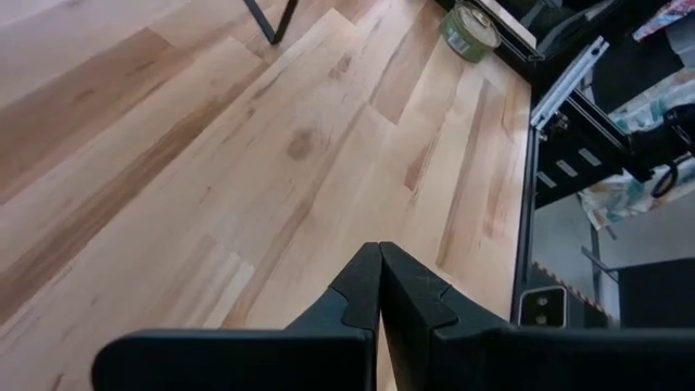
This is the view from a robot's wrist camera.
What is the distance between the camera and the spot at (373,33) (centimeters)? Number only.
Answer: 42.8
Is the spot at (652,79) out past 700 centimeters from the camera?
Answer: nope
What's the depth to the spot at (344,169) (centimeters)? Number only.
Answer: 31.1
